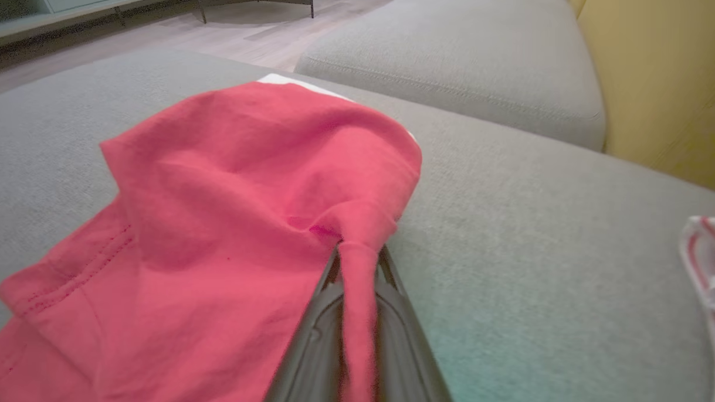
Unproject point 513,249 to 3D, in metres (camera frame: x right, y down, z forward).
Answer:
(0.091, 0.029, 0.167)

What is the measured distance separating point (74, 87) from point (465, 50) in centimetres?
56.3

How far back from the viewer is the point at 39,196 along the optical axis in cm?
19.7

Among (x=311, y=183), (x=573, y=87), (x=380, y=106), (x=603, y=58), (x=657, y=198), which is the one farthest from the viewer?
(x=603, y=58)

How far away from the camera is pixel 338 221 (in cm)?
9.5

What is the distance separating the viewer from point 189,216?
0.116m

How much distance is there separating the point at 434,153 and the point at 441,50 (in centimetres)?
35.6

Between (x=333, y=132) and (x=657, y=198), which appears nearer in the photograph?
(x=333, y=132)

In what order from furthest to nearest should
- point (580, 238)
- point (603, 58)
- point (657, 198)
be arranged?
point (603, 58)
point (657, 198)
point (580, 238)

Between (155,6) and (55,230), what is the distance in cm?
272.7

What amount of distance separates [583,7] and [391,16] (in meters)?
0.837

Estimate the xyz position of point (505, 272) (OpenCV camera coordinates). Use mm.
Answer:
(82, 39, 156)

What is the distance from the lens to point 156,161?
0.396 feet

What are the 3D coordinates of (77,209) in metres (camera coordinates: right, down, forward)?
(-0.188, 0.005, 0.187)

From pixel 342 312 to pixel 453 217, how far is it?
130 millimetres

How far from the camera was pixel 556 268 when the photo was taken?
0.519 ft

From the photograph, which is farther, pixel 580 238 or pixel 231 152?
pixel 580 238

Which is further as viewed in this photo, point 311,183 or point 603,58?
point 603,58

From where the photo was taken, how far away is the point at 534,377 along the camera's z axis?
11.8cm

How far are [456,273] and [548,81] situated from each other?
1.497 ft

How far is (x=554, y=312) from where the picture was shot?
0.457 feet

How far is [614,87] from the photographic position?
0.502m

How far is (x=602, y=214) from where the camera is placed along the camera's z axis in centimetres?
19.5
